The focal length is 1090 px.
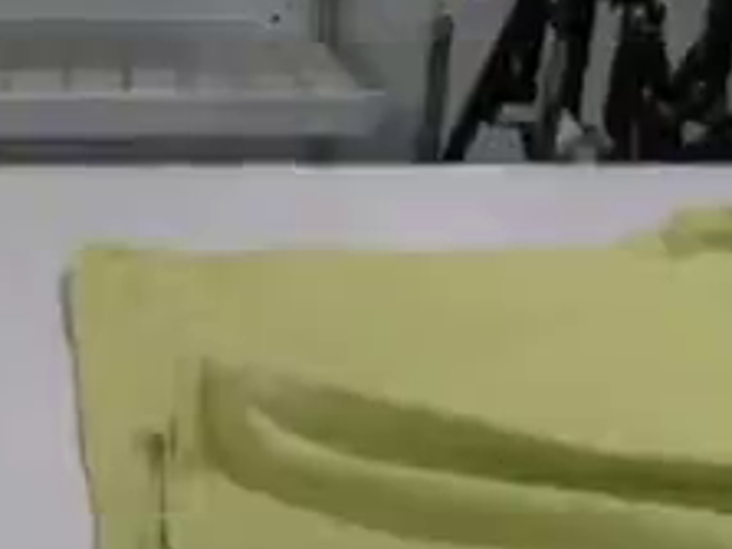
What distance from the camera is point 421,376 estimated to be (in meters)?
0.370

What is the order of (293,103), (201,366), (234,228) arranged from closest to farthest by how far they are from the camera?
(201,366) < (234,228) < (293,103)

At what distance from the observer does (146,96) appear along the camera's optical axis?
0.997 metres

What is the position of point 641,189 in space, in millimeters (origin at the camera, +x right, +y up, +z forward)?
(141, 43, 606)

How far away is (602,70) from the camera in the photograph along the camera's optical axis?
3.910ft

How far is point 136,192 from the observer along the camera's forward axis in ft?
1.780

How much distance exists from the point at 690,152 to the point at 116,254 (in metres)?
0.982

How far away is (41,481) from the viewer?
290 mm

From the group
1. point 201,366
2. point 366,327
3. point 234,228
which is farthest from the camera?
point 234,228

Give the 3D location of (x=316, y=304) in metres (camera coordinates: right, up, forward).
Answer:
(-0.020, -0.012, 0.418)

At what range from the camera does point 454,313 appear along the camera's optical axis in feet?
1.389

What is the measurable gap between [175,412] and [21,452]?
0.050 m

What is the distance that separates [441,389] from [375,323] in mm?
53

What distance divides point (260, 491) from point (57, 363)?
103 mm

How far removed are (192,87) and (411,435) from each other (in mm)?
817

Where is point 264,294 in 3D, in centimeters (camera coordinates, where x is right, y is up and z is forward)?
(-4.0, -0.8, 42.2)

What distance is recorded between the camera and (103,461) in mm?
301

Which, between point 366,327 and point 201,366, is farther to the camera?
point 366,327

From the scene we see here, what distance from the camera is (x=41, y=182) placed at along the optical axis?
548 mm

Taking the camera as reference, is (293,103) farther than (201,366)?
Yes

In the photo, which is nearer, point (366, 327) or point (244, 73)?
point (366, 327)

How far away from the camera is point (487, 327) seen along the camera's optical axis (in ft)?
1.357

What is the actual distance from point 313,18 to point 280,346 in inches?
39.52
